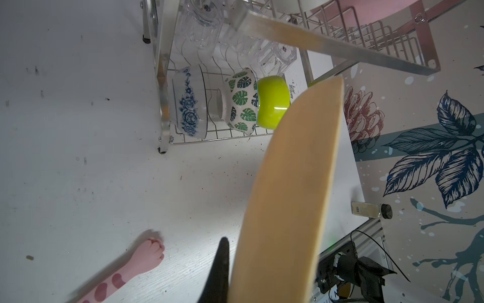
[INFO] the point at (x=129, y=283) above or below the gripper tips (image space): below
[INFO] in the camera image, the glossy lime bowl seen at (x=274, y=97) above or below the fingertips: above
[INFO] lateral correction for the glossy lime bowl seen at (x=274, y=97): right
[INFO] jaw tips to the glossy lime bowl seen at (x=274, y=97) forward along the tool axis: 27.6cm
